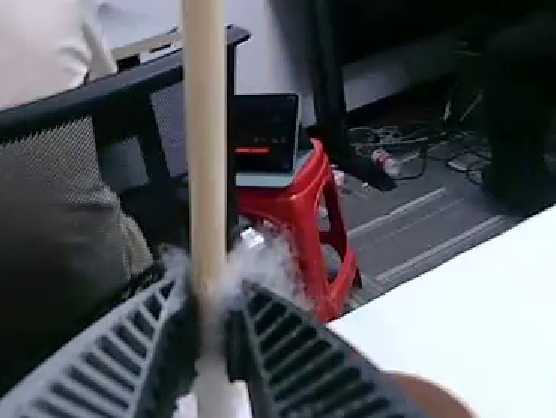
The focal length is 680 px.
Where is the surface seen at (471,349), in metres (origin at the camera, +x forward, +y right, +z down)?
(0.499, 0.134, 0.097)

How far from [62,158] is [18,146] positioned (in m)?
0.047

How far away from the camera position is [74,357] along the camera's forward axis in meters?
0.103

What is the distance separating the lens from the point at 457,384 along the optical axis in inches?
18.69

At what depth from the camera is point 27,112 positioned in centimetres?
57.1

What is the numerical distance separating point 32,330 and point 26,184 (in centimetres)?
16.9

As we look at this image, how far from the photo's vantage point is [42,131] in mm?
593

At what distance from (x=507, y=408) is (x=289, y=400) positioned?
0.395 meters

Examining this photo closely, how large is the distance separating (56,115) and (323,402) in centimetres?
53.3

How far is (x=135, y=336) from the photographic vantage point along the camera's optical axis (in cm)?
10.9

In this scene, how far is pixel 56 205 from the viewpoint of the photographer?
25.98 inches

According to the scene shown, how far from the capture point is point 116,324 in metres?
0.111

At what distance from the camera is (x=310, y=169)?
1142 mm

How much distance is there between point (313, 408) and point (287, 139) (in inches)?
40.51

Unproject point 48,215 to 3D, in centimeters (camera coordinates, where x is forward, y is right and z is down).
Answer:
(65.9, -22.4, 0.7)

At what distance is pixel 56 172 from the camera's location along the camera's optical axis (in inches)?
25.55

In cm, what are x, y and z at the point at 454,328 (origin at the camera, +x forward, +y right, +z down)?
(51.6, 12.7, 8.5)

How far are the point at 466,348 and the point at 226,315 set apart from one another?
0.405m
